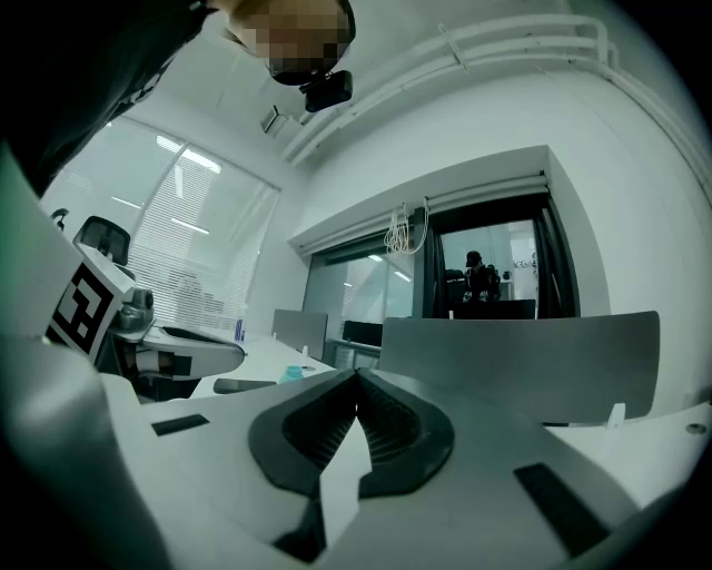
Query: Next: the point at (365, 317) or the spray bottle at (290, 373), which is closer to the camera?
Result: spray bottle at (290, 373)
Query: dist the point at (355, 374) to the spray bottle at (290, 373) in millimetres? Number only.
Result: 158
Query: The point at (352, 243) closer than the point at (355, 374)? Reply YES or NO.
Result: NO
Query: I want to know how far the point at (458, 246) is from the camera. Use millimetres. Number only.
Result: 1052
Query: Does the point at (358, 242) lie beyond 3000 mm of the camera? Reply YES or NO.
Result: NO
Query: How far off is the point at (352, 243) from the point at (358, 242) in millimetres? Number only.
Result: 78
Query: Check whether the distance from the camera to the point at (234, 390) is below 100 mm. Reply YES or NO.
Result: NO
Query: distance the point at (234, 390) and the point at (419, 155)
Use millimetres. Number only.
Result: 1334
